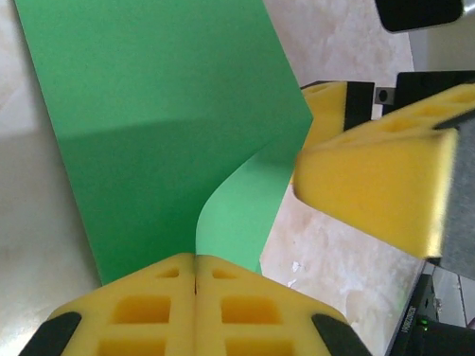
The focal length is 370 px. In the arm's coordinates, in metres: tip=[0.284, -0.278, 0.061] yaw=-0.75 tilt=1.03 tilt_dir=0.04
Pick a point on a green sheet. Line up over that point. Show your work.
Green sheet: at (167, 80)
Spot straight below the gripper: (98, 260)
Gap right in the image ≈ 0.015 m
Gap up in the image ≈ 0.062 m
Image right, in the arm's axes = (cos(yaw), sin(yaw)) = (cos(-0.75), sin(-0.75)) = (0.732, -0.682)
Image up, in the arm's axes = (-sin(yaw), cos(yaw)) = (0.682, 0.732)
Move = gap right * image right + gap up * image up = 0.015 * (0.732, -0.682) + 0.062 * (0.682, 0.732) = (0.053, 0.035) m
Goal = tip + move = (0.284, -0.278) + (0.053, 0.035) = (0.337, -0.243) m
Length of the move = sqrt(0.053^2 + 0.035^2) = 0.064 m
Lined up before the move (within 0.02 m)? 0.064 >= 0.02, so no
